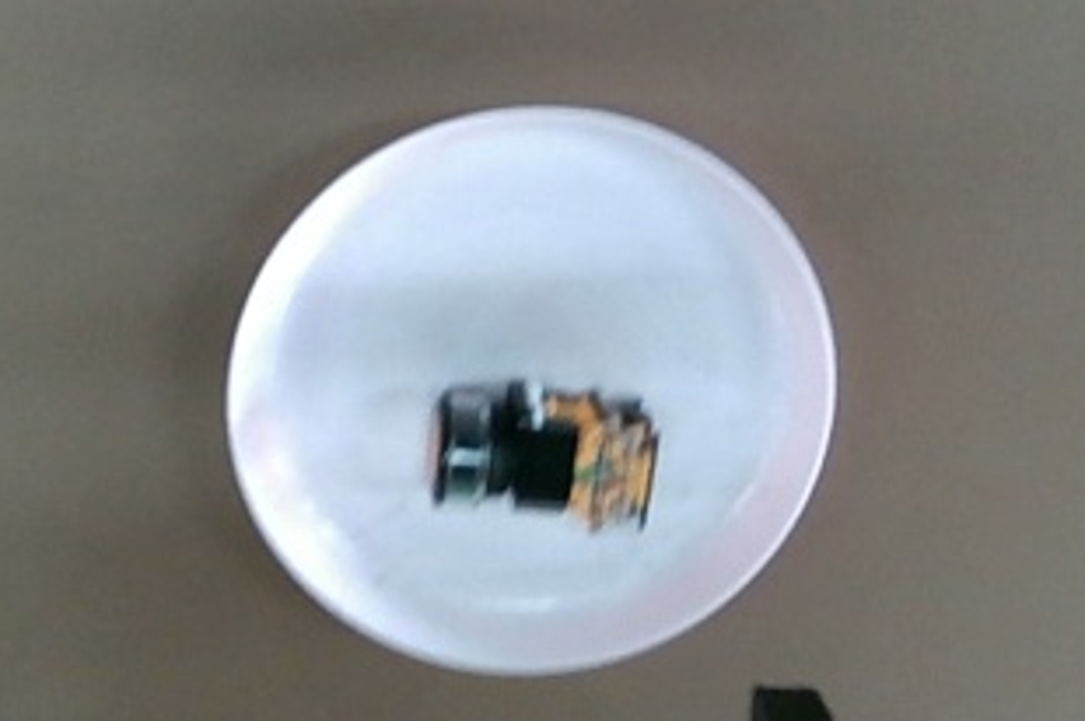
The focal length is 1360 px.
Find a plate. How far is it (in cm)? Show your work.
Position in the image: (572, 253)
Edges: (229, 392), (834, 392)
Size in the image = 834 - 229 = 605 px
Actual size ≈ 18.5 cm
Depth = focal length × actual size / size in the image = 1360 × 18.5 / 605 = 41.6 cm
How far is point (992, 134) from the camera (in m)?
0.412
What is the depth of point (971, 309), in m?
0.428
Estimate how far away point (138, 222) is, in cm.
41.1
